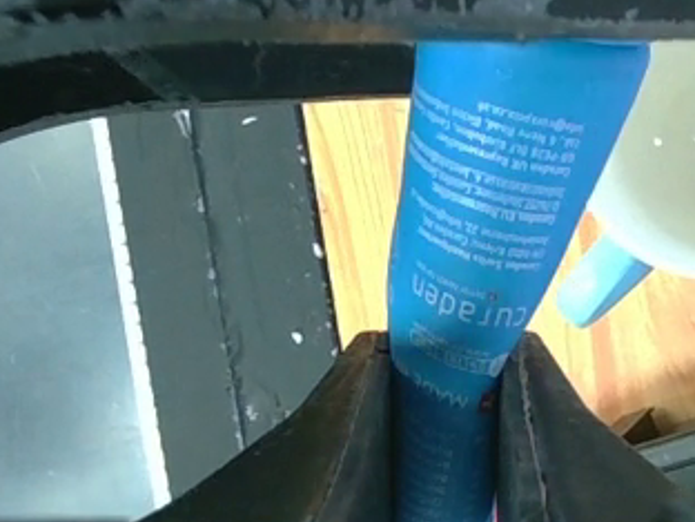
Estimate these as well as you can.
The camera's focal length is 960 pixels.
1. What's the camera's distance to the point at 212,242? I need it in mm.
About 483 mm.
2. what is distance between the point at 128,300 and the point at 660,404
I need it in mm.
About 283 mm.
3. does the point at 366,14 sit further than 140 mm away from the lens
No.
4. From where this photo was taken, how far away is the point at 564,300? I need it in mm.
About 287 mm.
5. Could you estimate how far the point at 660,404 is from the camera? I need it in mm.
About 371 mm.
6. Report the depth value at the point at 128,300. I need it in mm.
About 518 mm.
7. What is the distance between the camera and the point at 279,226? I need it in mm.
About 461 mm.
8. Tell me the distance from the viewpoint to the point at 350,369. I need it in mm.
About 124 mm.
